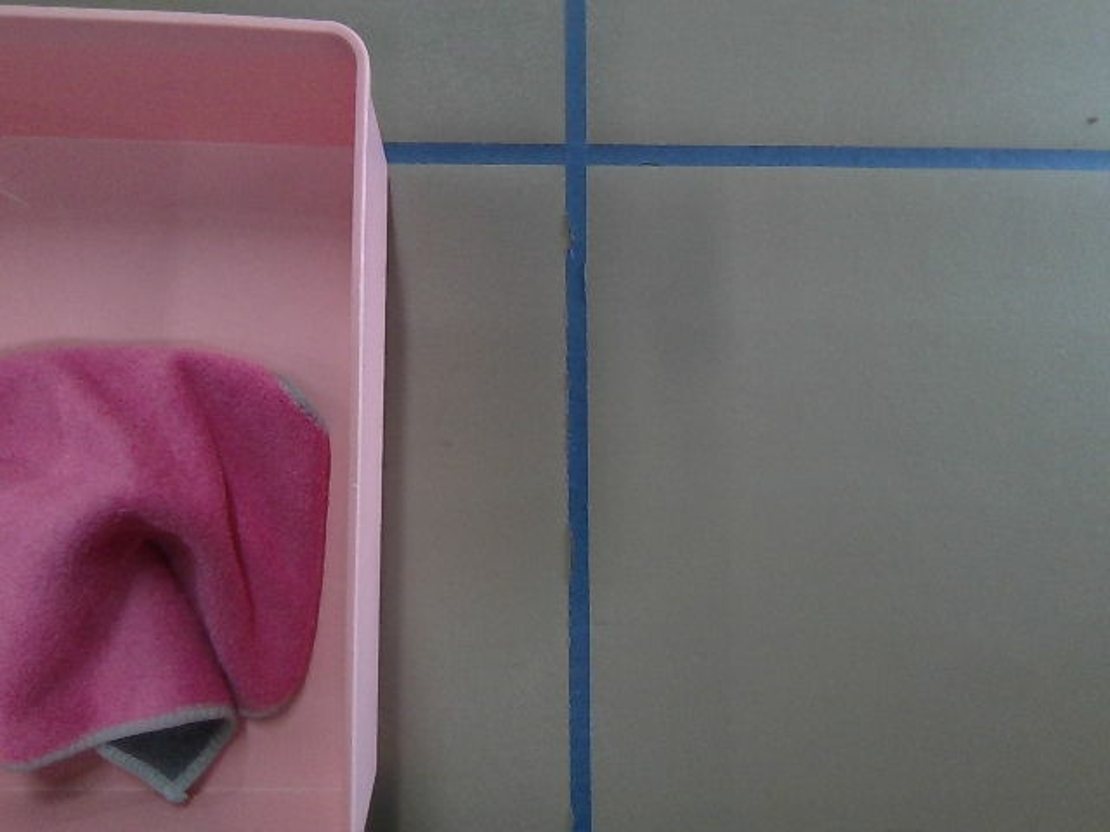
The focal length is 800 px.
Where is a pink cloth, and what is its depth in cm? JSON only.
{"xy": [163, 472], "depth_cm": 34.0}
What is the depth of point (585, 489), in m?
0.388
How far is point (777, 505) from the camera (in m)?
0.393
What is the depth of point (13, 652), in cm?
32.8
